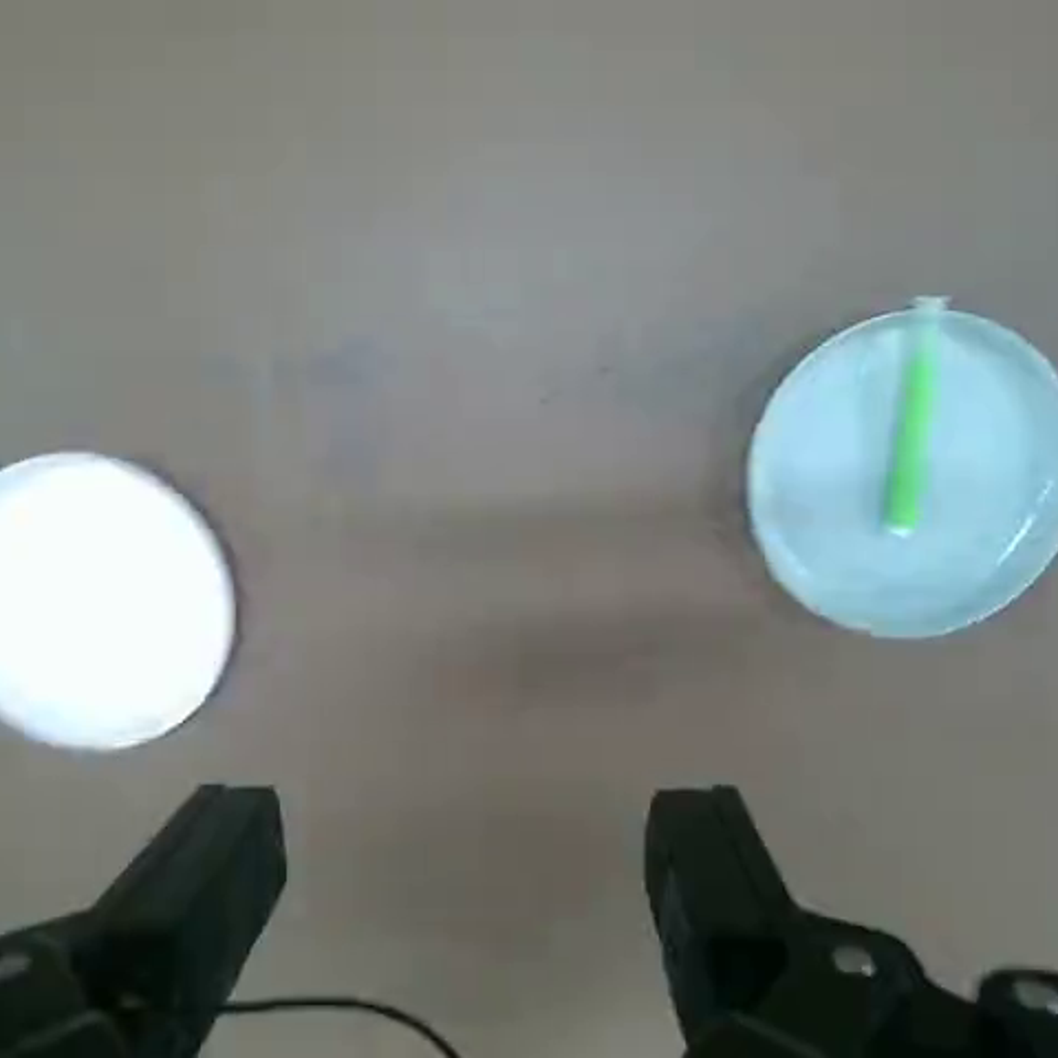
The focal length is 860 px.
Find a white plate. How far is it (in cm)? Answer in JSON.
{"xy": [82, 598], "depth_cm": 52.6}
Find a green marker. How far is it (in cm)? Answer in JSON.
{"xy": [907, 441], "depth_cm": 47.8}
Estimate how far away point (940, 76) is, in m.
0.457
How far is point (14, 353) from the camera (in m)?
0.509
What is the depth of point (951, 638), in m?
0.509
